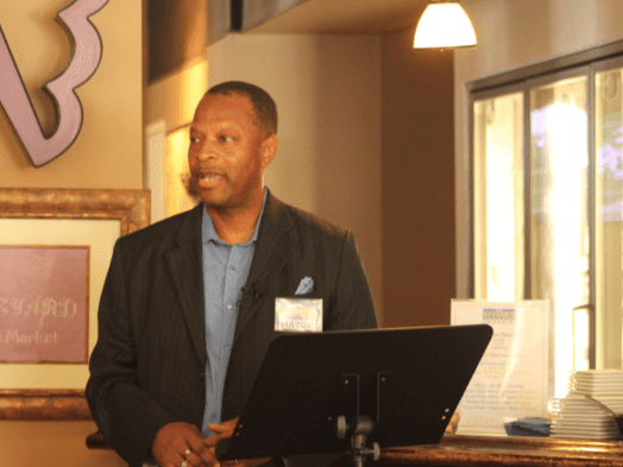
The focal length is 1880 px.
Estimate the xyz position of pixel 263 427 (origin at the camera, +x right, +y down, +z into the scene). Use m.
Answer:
(-0.08, 0.34, 3.27)

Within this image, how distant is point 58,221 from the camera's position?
17.5 ft

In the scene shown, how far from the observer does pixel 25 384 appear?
5339mm

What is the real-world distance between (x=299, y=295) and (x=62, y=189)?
1472mm

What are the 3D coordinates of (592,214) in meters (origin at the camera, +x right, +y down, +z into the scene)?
(1.56, -0.11, 10.47)

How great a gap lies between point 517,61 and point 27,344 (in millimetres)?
6721

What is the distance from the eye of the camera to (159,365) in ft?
13.1

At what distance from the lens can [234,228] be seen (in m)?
4.20

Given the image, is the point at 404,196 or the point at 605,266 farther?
the point at 404,196

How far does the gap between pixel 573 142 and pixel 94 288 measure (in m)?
5.95

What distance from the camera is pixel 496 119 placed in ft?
40.5

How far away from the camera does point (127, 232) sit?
5.35 m

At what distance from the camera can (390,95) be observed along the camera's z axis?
1493cm

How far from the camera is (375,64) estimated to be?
1521 centimetres

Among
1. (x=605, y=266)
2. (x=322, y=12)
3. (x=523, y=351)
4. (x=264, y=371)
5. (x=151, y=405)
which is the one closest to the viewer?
(x=264, y=371)

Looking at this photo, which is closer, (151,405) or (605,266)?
(151,405)

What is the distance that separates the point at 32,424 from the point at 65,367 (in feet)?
0.61

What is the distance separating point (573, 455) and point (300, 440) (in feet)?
3.84

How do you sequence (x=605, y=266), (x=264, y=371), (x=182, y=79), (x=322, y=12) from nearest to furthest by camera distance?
(x=264, y=371)
(x=605, y=266)
(x=322, y=12)
(x=182, y=79)

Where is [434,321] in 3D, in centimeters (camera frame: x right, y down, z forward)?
(87, 62, 1334)

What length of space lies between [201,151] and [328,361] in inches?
36.7

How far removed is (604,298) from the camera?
408 inches

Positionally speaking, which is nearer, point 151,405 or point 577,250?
point 151,405
